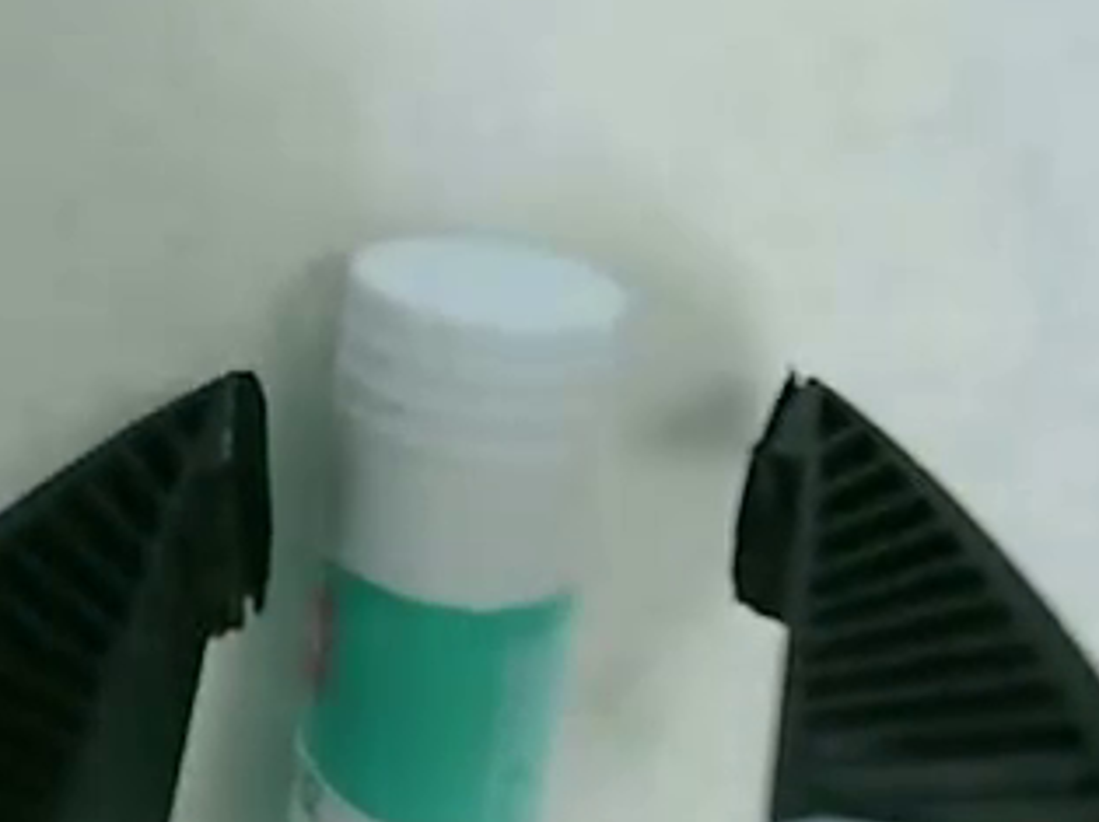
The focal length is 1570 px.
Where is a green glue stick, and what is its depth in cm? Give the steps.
Location: (446, 589)
Endpoints: (321, 633), (564, 662)
Apparent size = √((564 − 321)² + (662 − 633)²) = 245 px
Real size ≈ 2.0 cm
Distance = focal length × real size / apparent size = 1570 × 2.0 / 245 = 12.8 cm
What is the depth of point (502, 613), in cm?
12.5
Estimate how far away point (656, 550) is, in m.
0.148
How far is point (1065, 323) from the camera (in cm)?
14.5
